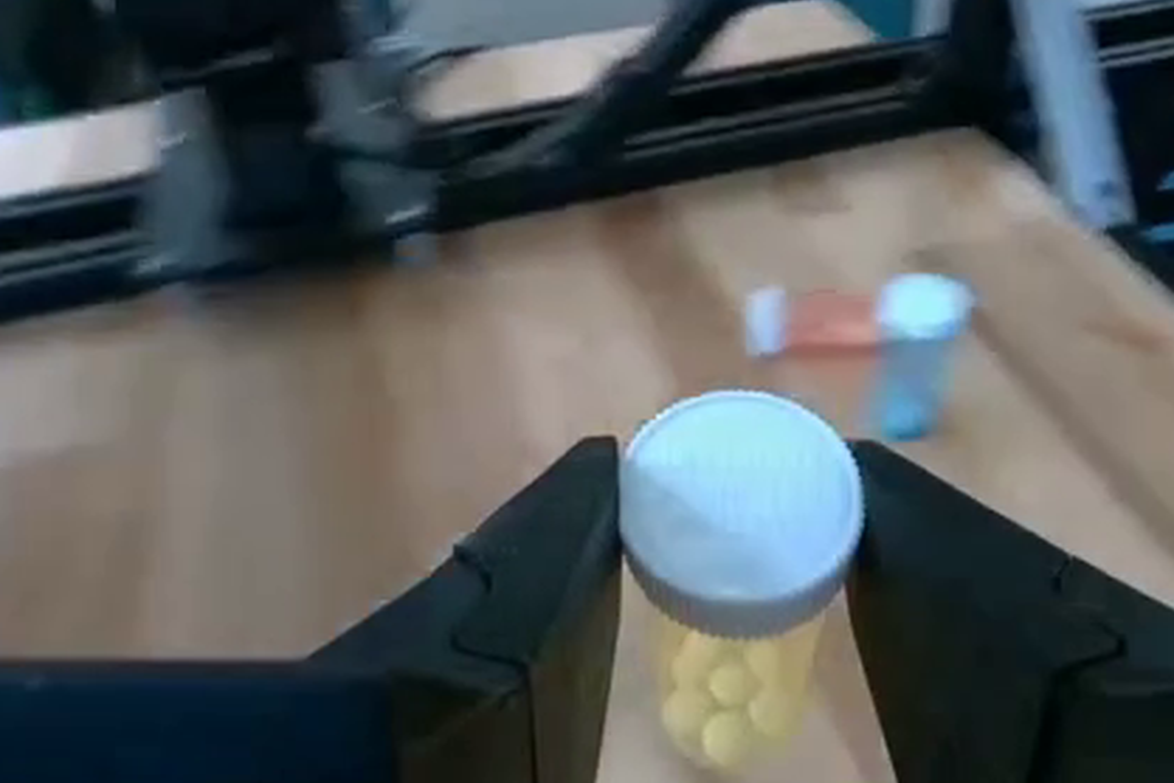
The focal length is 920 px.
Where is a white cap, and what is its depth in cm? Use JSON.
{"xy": [741, 483], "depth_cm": 9.3}
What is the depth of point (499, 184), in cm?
43.1
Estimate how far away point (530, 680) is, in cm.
5.7
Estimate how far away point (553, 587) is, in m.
0.069
